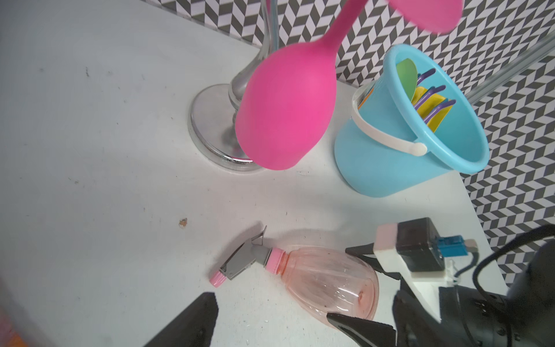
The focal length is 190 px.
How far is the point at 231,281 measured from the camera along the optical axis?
0.250 meters

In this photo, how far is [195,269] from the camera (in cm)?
23.9

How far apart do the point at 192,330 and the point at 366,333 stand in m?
0.180

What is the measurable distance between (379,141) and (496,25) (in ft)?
1.772

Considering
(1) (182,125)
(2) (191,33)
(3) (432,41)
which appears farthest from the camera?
(3) (432,41)

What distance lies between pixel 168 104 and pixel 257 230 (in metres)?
0.233

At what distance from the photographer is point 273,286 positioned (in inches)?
10.63

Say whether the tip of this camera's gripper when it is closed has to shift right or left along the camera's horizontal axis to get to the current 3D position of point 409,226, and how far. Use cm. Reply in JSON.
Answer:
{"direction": "right", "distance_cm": 10.4}

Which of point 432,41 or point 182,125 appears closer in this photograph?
point 182,125

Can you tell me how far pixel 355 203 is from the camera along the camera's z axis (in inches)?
15.67

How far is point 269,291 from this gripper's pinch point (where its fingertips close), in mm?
194

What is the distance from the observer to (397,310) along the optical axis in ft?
0.278

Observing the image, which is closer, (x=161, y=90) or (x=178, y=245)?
(x=178, y=245)

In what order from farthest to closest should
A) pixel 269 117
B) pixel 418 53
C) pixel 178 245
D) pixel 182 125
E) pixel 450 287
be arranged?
pixel 418 53
pixel 182 125
pixel 178 245
pixel 450 287
pixel 269 117

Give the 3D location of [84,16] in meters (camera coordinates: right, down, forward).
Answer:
(-0.320, -0.243, 0.306)

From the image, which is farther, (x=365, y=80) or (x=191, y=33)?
(x=365, y=80)

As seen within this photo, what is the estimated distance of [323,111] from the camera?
0.151m

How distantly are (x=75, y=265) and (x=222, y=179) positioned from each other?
6.85 inches

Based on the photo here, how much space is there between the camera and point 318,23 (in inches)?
17.43

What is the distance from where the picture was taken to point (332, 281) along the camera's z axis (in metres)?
0.241

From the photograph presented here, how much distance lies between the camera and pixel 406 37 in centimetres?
49.0

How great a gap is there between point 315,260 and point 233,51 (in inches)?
16.94

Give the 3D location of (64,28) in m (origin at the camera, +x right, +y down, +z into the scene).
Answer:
(-0.328, -0.209, 0.285)

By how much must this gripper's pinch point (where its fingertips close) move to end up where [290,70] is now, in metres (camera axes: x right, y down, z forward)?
(0.002, -0.121, 0.038)

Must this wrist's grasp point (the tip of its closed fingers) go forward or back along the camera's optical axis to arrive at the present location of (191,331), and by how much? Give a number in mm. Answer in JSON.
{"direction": "back", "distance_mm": 24}

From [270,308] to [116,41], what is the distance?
1.472 feet

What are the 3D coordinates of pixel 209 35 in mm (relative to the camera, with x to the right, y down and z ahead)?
(-169, -291, 412)
